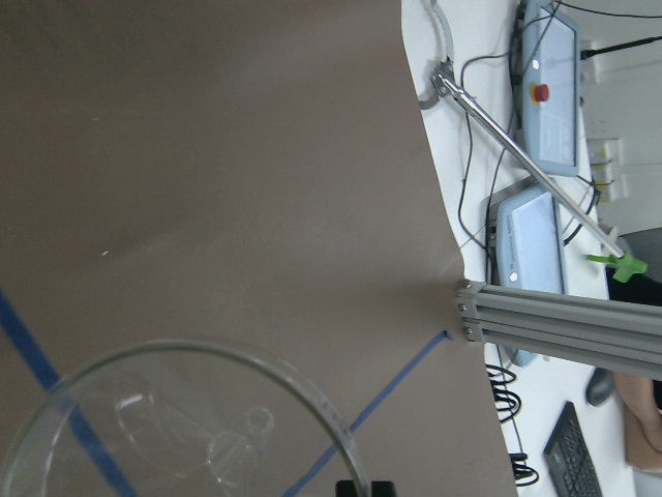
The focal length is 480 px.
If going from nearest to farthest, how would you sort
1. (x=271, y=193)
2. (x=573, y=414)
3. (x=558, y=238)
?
(x=271, y=193)
(x=558, y=238)
(x=573, y=414)

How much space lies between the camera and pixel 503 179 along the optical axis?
0.840 meters

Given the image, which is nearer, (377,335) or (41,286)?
(41,286)

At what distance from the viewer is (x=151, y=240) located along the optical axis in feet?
1.019

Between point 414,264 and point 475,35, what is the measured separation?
1.499 ft

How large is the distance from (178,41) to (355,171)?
0.606ft

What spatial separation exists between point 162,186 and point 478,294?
365mm

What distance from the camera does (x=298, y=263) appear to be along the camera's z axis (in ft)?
1.305

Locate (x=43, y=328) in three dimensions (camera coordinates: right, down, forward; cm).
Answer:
(-16.3, 4.4, 27.2)

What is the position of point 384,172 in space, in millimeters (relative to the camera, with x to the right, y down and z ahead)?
(51, -76, 464)

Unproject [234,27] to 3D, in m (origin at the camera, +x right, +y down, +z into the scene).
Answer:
(-0.069, -0.160, 0.343)

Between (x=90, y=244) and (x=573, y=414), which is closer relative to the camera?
(x=90, y=244)

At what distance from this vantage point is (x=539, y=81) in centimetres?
85.7

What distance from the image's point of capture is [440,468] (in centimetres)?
55.8

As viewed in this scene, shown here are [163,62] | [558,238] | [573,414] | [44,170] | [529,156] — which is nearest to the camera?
[44,170]

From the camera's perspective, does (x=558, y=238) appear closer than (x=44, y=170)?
No

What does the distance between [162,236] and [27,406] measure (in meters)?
0.123

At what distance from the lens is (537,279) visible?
893mm

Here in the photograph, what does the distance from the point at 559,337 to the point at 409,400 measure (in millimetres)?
166

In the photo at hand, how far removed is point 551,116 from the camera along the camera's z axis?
2.950 feet

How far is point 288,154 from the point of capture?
0.384m

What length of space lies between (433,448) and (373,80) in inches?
15.91

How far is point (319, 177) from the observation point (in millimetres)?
408
